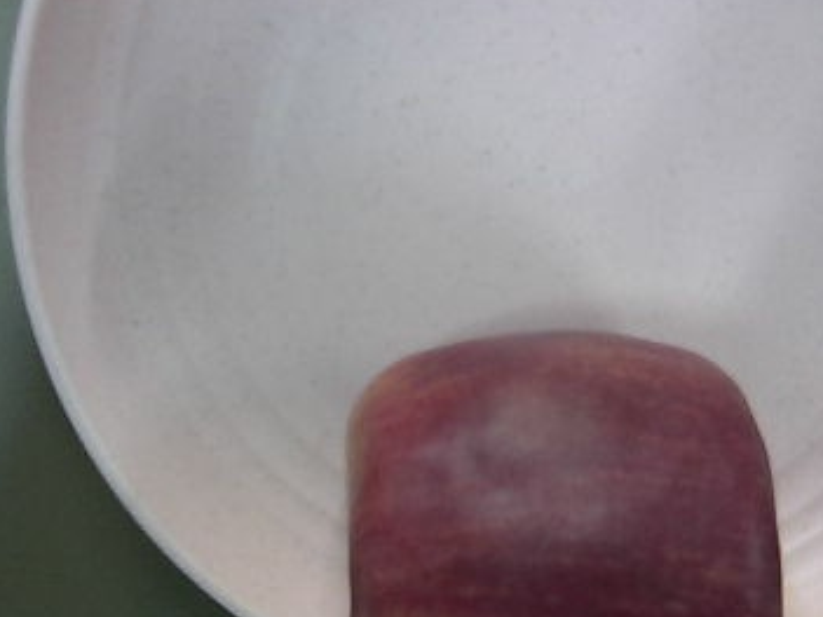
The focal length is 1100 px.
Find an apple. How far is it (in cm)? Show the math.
Position in the image: (566, 552)
Edges: (351, 564), (780, 559)
Apparent size = √((780 − 351)² + (564 − 559)²) = 429 px
Real size ≈ 6.1 cm
Distance = focal length × real size / apparent size = 1100 × 6.1 / 429 = 15.6 cm
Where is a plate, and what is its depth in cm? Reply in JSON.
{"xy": [789, 106], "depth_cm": 20.3}
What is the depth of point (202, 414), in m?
0.20
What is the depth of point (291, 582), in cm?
20.3
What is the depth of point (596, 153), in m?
0.20
